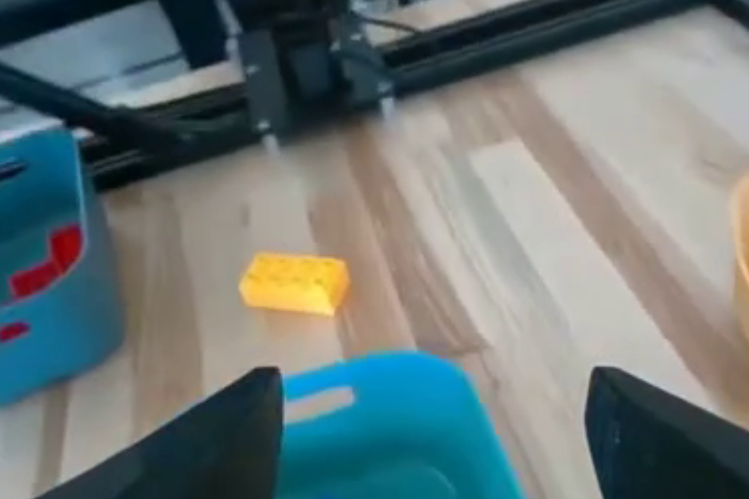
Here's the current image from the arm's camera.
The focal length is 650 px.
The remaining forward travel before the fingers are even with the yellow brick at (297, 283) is 0.291 m.
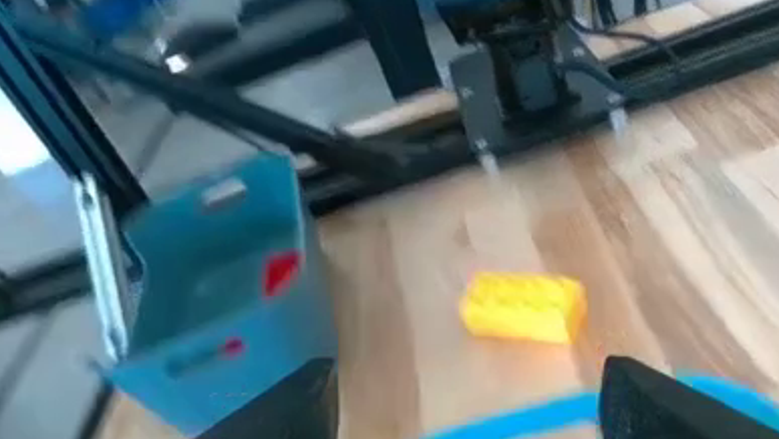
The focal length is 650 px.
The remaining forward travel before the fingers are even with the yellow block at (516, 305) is 0.244 m.
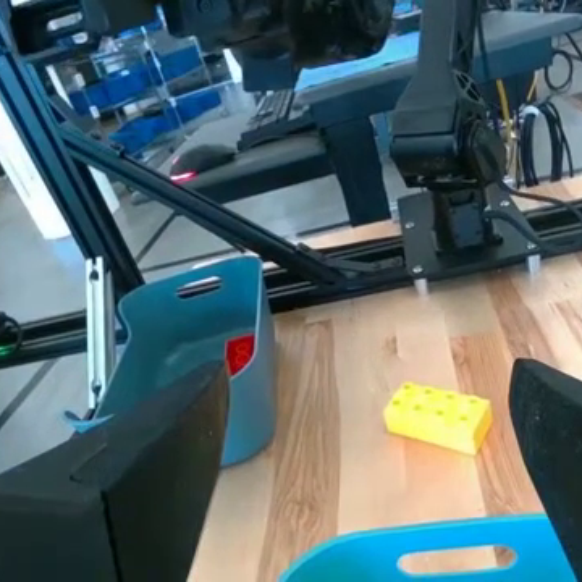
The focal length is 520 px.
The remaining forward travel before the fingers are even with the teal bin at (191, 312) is 0.387 m.
